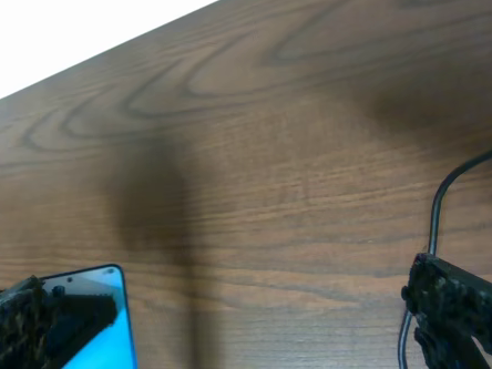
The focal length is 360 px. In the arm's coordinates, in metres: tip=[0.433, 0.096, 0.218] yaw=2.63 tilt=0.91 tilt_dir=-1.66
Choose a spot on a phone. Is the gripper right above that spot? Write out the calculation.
Phone: pixel (108, 351)
Where the gripper would land: (348, 306)
Error right in the picture ≈ -0.145 m
Error up in the picture ≈ -0.031 m
Picture right, in the arm's axes = (cos(yaw), sin(yaw)) = (cos(2.63), sin(2.63)) = (-0.872, 0.490)
Picture up, in the arm's axes = (-sin(yaw), cos(yaw)) = (-0.490, -0.872)
Move = error right × picture right + error up × picture up = -0.145 × (-0.872, 0.490) + (-0.031) × (-0.490, -0.872) = (0.142, -0.044) m
New position = tip + move = (0.433, 0.096) + (0.142, -0.044) = (0.575, 0.052) m
Distance to move = √(0.142² + (-0.044)²) = 0.149 m
Lined up (within 0.02 m)? 0.149 ≥ 0.02, so no
